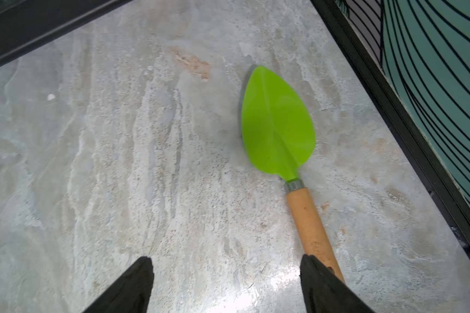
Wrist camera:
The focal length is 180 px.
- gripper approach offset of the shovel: 10.9 cm
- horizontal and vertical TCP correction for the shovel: right 5.5 cm / up 2.7 cm
